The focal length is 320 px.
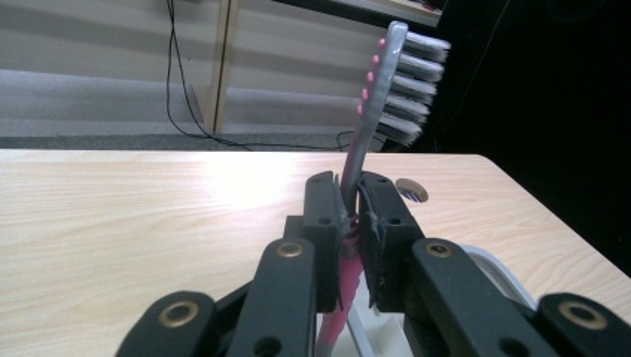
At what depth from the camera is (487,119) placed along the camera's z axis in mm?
1381

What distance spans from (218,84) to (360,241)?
1.451 m

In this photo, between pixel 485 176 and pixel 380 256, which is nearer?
pixel 380 256

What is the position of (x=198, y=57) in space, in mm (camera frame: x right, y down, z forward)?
(-475, -493, 1305)

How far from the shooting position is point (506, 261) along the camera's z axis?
1.281 ft

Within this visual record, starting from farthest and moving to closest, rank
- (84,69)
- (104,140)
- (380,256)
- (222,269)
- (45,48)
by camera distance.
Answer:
(104,140)
(84,69)
(45,48)
(222,269)
(380,256)

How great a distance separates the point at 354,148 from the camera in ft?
0.318

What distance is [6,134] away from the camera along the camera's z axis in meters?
1.198

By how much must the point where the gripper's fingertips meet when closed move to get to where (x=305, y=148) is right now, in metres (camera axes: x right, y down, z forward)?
(-0.063, -0.173, 1.631)

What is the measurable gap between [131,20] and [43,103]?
615 mm

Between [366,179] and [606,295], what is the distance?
47.3 centimetres

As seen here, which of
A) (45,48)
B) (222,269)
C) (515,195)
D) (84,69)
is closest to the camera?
(222,269)

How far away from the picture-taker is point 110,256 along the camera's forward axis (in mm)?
251

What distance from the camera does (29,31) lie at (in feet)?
3.365

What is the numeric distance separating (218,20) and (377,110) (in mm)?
1351

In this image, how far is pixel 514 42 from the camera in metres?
1.273

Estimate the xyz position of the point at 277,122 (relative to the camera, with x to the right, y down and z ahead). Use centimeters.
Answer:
(-21.6, -31.6, 182.6)

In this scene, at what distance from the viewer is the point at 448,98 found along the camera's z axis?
4.809 feet

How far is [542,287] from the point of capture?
371 mm

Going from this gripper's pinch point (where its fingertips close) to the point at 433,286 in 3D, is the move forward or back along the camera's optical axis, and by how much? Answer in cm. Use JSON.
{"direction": "back", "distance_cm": 5.4}

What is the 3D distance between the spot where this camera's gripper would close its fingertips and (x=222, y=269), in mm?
193

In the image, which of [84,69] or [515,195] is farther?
[84,69]

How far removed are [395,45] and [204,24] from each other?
1.345 m

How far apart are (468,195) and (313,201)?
455mm

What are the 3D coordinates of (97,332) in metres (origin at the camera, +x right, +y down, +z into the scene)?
(-0.143, 0.101, 0.209)

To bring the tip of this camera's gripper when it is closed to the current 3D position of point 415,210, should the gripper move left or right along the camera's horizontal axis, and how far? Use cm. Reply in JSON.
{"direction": "right", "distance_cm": 12.0}

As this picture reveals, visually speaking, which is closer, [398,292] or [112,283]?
[398,292]
